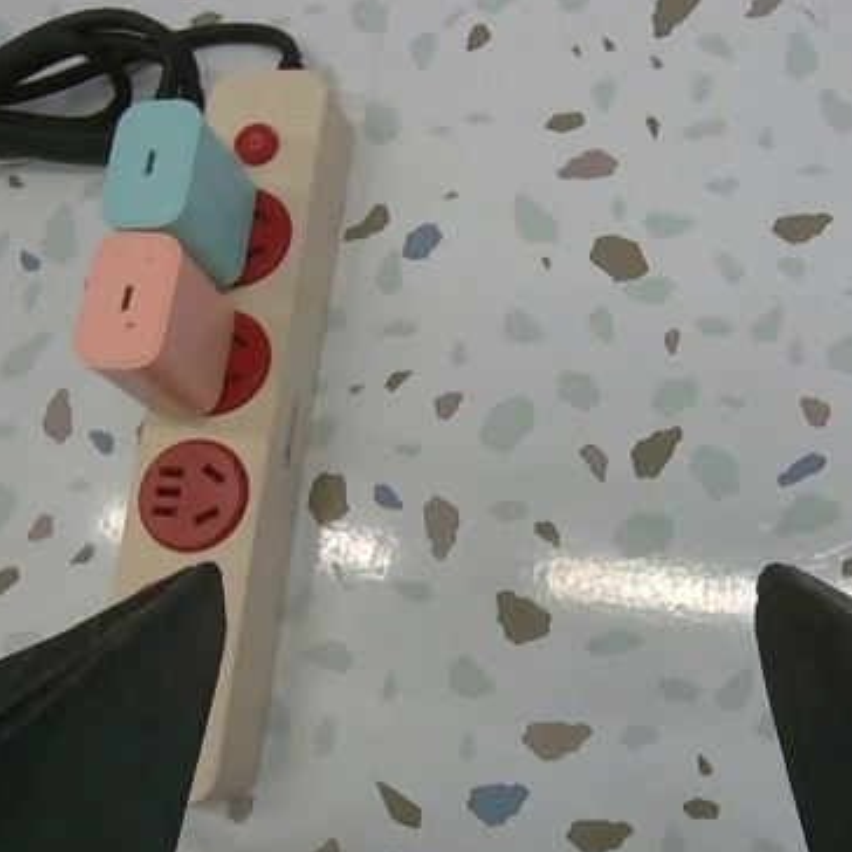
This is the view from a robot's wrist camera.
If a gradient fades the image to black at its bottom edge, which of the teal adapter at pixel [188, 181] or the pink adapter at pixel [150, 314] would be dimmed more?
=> The pink adapter.
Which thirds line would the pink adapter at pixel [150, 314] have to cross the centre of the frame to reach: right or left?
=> Right.
